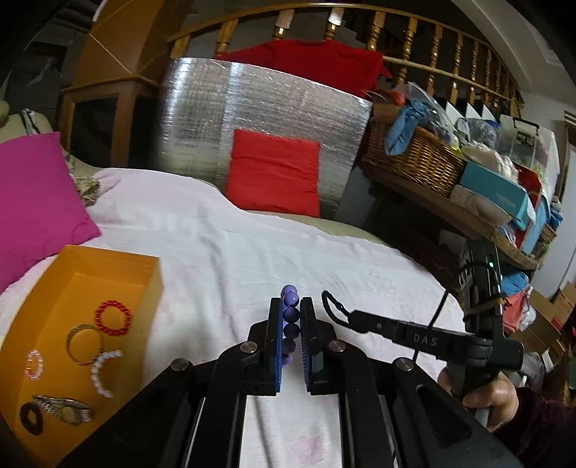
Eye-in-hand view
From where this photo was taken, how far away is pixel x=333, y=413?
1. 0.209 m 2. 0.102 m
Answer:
1.
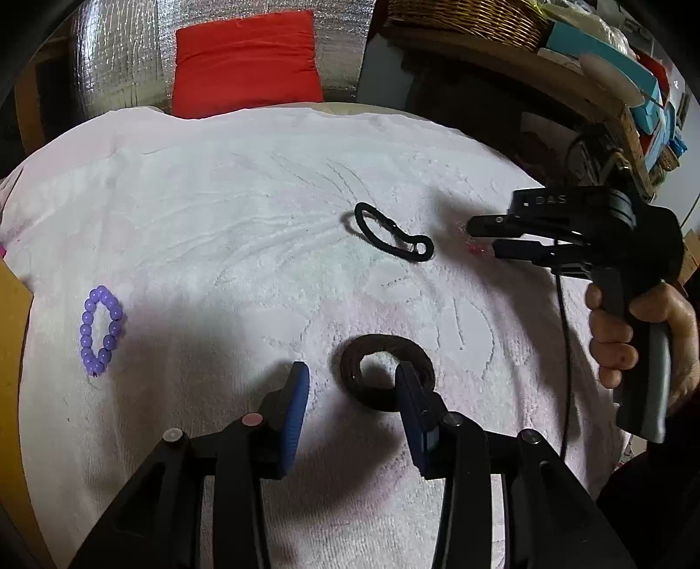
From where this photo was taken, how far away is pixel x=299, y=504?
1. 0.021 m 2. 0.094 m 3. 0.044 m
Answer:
2.
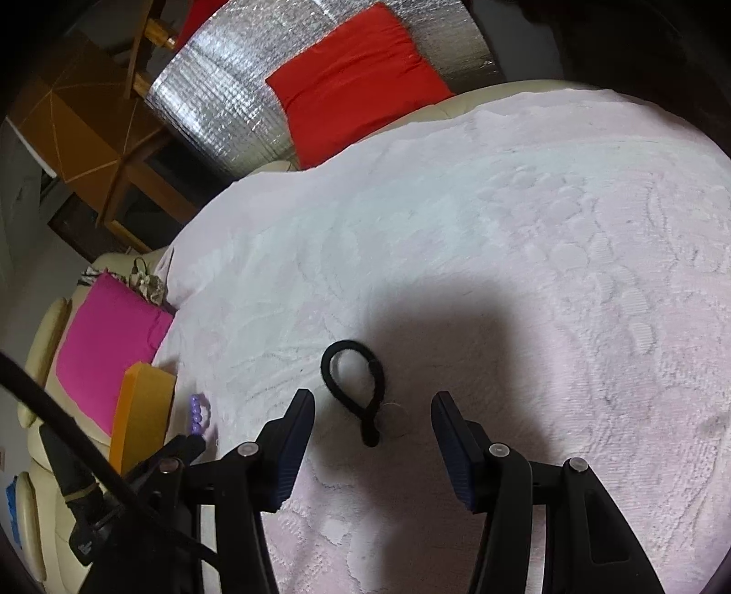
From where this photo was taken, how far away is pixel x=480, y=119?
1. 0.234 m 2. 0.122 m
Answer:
1.
